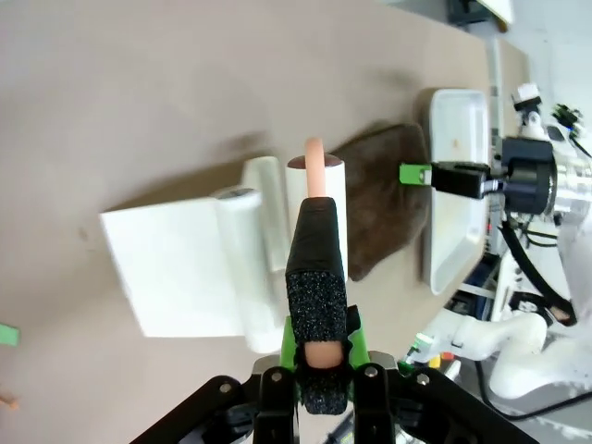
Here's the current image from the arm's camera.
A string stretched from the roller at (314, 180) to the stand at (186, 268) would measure 0.100 m.
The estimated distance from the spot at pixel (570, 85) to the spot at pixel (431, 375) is 3.443 m.
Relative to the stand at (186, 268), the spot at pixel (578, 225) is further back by 0.069 m.
